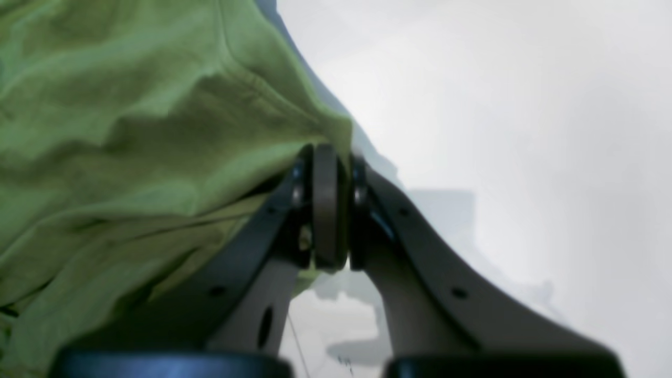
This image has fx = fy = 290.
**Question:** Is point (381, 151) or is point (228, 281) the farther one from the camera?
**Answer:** Point (381, 151).

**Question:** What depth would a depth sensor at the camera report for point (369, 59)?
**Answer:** About 19.6 cm.

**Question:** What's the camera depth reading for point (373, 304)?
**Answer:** About 21.6 cm.

